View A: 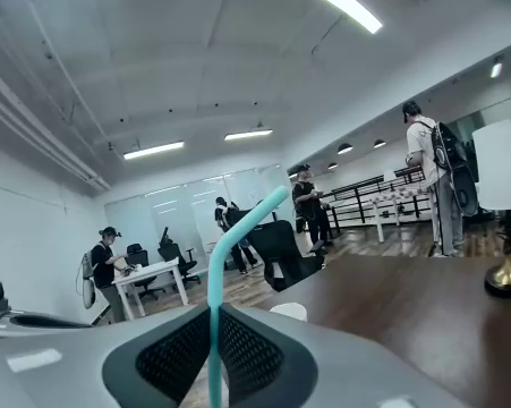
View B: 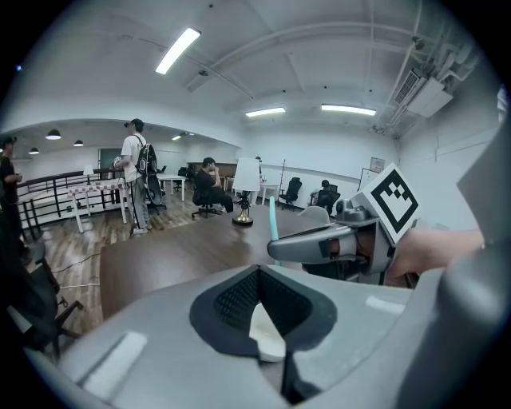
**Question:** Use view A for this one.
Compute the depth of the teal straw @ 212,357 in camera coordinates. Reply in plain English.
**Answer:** The range from the camera to the teal straw @ 212,357 is 0.3 ft.

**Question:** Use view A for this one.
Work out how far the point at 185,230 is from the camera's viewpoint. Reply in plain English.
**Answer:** The point at 185,230 has a depth from the camera of 12.8 ft.

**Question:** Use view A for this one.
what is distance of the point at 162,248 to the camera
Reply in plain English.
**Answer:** The distance from the camera to the point at 162,248 is 10.5 ft.

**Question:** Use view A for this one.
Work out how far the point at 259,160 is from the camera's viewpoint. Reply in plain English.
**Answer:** Along the camera's viewing axis, the point at 259,160 is 17.3 ft out.

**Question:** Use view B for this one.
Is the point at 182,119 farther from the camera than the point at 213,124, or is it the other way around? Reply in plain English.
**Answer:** Measured from the camera, the farther of the point at 182,119 and the point at 213,124 is the point at 213,124.

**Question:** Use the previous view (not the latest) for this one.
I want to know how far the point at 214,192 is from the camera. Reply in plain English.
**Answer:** Seen from the camera, the point at 214,192 lies at a depth of 14.7 ft.

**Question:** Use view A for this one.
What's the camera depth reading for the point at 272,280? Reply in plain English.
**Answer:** Seen from the camera, the point at 272,280 lies at a depth of 5.0 ft.

